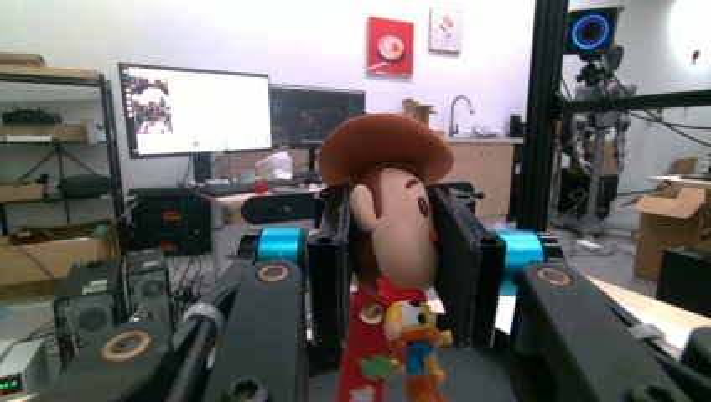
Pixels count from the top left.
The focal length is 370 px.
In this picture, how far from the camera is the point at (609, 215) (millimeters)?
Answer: 3640 millimeters
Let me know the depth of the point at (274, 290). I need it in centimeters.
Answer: 6.6 centimeters
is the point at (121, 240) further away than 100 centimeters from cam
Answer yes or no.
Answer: yes
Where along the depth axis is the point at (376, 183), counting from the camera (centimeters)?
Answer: 11.1 centimeters
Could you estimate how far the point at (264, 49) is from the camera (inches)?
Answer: 113.6 inches
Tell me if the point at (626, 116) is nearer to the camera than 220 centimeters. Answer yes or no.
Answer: no
